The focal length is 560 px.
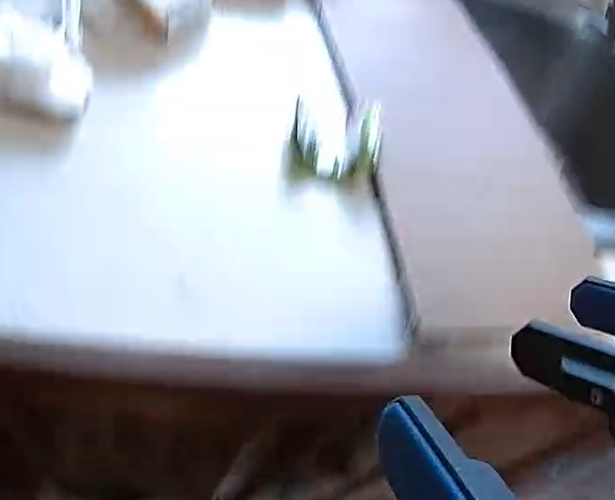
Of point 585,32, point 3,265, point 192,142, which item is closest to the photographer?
point 3,265

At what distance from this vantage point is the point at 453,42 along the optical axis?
1.556 ft

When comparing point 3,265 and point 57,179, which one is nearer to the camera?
point 3,265

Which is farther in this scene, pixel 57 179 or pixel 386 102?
pixel 386 102

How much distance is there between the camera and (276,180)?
0.342m

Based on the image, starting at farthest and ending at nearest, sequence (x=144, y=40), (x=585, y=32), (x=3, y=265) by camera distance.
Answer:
(x=585, y=32), (x=144, y=40), (x=3, y=265)

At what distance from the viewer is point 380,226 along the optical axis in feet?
1.111

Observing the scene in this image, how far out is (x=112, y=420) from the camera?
0.456 metres

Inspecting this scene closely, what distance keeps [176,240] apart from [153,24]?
0.183 m

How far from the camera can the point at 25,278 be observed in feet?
0.875

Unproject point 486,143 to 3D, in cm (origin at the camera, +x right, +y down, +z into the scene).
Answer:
(13.6, -7.7, 40.1)

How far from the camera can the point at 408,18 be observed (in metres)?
0.479

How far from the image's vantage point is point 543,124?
0.744 meters

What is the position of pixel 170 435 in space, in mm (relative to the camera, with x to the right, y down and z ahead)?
(-116, 165, 468)

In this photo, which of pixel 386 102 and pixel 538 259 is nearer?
pixel 538 259

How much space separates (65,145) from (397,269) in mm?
215

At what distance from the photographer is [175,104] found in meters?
0.360

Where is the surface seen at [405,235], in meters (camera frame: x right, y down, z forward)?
(0.059, -0.009, 0.331)

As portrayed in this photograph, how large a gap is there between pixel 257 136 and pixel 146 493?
2.114ft

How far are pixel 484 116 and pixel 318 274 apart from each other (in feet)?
0.683

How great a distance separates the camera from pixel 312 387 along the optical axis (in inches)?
12.26

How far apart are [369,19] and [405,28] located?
3.3 centimetres

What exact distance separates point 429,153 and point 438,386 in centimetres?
15.4
